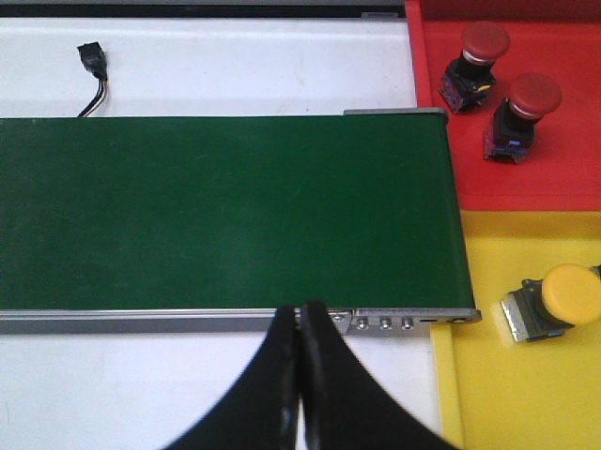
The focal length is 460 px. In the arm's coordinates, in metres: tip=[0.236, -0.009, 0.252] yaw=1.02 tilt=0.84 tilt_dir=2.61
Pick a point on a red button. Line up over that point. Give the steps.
Red button: pixel (485, 37)
Going straight down, the gripper lands at: (318, 416)
Error right in the picture: about 0.144 m
Error up in the picture: about 0.270 m
Picture right, in the arm's axes = (cos(yaw), sin(yaw)) = (cos(1.02), sin(1.02)) = (0.523, 0.852)
Picture up, in the arm's axes = (-sin(yaw), cos(yaw)) = (-0.852, 0.523)
Move = error right * picture right + error up * picture up = 0.144 * (0.523, 0.852) + 0.270 * (-0.852, 0.523) = (-0.155, 0.264) m
New position = tip + move = (0.236, -0.009) + (-0.155, 0.264) = (0.081, 0.255) m
Length of the move = sqrt((-0.155)^2 + 0.264^2) = 0.306 m
Lined up to begin with (within 0.02 m)? 0.306 >= 0.02, so no
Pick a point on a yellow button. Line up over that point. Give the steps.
Yellow button: pixel (570, 286)
Going straight down, the gripper lands at: (318, 416)
Error right in the picture: about 0.158 m
Error up in the picture: about 0.065 m
Picture right, in the arm's axes = (cos(yaw), sin(yaw)) = (cos(1.02), sin(1.02)) = (0.523, 0.852)
Picture up, in the arm's axes = (-sin(yaw), cos(yaw)) = (-0.852, 0.523)
Move = error right * picture right + error up * picture up = 0.158 * (0.523, 0.852) + 0.065 * (-0.852, 0.523) = (0.027, 0.169) m
New position = tip + move = (0.236, -0.009) + (0.027, 0.169) = (0.263, 0.160) m
Length of the move = sqrt(0.027^2 + 0.169^2) = 0.171 m
Lined up to begin with (within 0.02 m)? 0.171 >= 0.02, so no
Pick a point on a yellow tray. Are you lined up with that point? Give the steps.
Yellow tray: pixel (512, 396)
Going straight down, the gripper lands at: (318, 416)
Error right in the picture: about 0.138 m
Error up in the picture: about 0.011 m
Picture right, in the arm's axes = (cos(yaw), sin(yaw)) = (cos(1.02), sin(1.02)) = (0.523, 0.852)
Picture up, in the arm's axes = (-sin(yaw), cos(yaw)) = (-0.852, 0.523)
Move = error right * picture right + error up * picture up = 0.138 * (0.523, 0.852) + 0.011 * (-0.852, 0.523) = (0.063, 0.123) m
New position = tip + move = (0.236, -0.009) + (0.063, 0.123) = (0.299, 0.114) m
Length of the move = sqrt(0.063^2 + 0.123^2) = 0.138 m
Lined up (within 0.02 m)? 0.138 >= 0.02, so no
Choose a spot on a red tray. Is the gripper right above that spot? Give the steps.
Red tray: pixel (558, 178)
Going straight down, the gripper lands at: (318, 416)
Error right in the picture: about 0.213 m
Error up in the picture: about 0.185 m
Picture right, in the arm's axes = (cos(yaw), sin(yaw)) = (cos(1.02), sin(1.02)) = (0.523, 0.852)
Picture up, in the arm's axes = (-sin(yaw), cos(yaw)) = (-0.852, 0.523)
Move = error right * picture right + error up * picture up = 0.213 * (0.523, 0.852) + 0.185 * (-0.852, 0.523) = (-0.046, 0.278) m
New position = tip + move = (0.236, -0.009) + (-0.046, 0.278) = (0.190, 0.269) m
Length of the move = sqrt((-0.046)^2 + 0.278^2) = 0.282 m
Lined up (within 0.02 m)? 0.282 >= 0.02, so no
